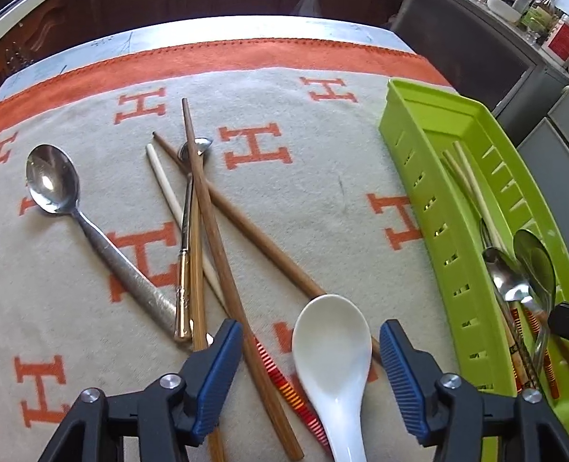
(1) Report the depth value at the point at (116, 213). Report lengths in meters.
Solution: Approximately 0.167 m.
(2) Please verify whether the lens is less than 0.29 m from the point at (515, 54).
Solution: No.
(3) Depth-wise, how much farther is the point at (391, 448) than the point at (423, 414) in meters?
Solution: Approximately 0.055 m.
